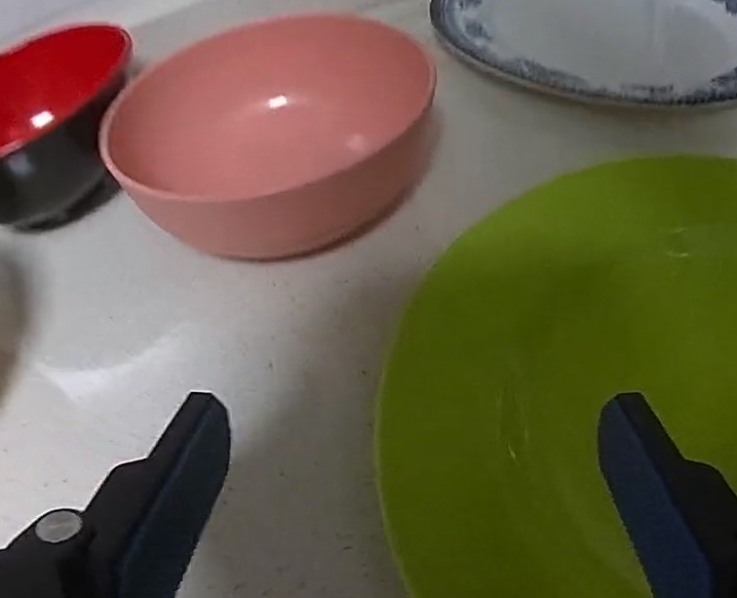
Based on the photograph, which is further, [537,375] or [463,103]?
[463,103]

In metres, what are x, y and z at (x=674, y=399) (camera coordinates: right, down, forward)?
(0.091, 0.032, 0.173)

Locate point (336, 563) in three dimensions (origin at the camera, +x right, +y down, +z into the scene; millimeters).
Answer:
(-9, 72, 160)

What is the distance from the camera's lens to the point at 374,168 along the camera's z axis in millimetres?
194

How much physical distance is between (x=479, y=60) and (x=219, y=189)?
0.472ft

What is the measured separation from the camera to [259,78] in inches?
10.55

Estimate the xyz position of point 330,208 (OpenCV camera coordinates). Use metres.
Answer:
(-0.012, -0.028, 0.198)

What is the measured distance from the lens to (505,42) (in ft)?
1.054

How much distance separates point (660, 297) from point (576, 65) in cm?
16.4

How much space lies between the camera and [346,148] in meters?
0.255

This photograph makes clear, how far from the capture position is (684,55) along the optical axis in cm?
30.2

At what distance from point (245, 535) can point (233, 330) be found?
76 millimetres

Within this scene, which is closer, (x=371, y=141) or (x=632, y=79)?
(x=371, y=141)

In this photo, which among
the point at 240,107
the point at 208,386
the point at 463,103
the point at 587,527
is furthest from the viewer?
the point at 463,103

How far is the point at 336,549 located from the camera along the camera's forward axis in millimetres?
163

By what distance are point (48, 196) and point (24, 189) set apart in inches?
0.52

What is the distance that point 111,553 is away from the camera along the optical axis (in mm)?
73

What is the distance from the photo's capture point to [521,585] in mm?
136

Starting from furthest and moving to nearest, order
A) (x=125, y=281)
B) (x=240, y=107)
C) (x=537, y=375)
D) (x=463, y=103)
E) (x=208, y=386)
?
(x=463, y=103) → (x=240, y=107) → (x=125, y=281) → (x=208, y=386) → (x=537, y=375)

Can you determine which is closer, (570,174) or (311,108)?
(570,174)

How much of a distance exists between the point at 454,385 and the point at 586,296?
0.059 metres

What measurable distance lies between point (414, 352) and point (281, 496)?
0.057 meters

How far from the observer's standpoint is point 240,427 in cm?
19.2
